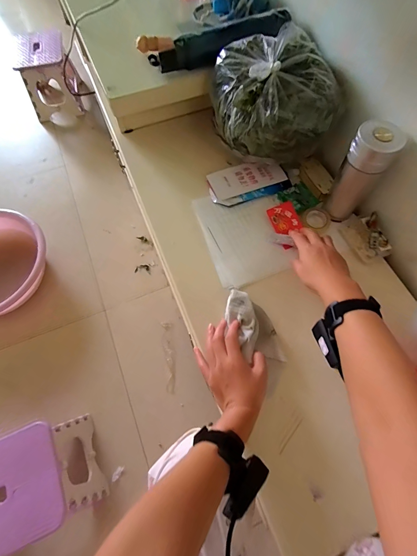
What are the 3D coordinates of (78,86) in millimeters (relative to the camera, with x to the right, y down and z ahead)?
(-555, -818, 1245)

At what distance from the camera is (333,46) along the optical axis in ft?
1.702

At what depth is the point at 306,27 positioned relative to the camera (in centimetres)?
56.5

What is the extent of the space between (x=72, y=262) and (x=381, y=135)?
2.651ft

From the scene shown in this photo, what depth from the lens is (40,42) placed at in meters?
1.044

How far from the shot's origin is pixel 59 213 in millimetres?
944

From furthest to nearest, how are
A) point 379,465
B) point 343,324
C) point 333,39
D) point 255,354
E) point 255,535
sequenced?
point 255,535 → point 333,39 → point 255,354 → point 343,324 → point 379,465

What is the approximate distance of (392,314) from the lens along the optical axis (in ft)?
1.723

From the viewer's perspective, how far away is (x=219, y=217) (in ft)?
2.011

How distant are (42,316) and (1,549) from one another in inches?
20.04

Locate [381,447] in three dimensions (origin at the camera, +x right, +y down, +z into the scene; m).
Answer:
(0.143, 0.140, 0.241)

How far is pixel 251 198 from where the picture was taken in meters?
0.614

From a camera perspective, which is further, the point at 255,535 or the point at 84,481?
the point at 255,535

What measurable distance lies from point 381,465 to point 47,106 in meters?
1.474

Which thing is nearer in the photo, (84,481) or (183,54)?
(183,54)

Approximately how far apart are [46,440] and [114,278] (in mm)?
461

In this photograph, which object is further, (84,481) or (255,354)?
(84,481)

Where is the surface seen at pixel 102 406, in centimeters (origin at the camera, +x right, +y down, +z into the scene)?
(-27.4, 33.5, 75.8)

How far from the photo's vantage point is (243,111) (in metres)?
0.517

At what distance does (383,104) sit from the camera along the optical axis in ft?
1.621

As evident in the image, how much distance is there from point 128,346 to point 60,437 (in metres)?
0.265

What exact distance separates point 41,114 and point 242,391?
1302 millimetres

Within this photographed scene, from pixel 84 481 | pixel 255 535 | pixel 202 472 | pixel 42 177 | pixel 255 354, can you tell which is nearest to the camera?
pixel 202 472
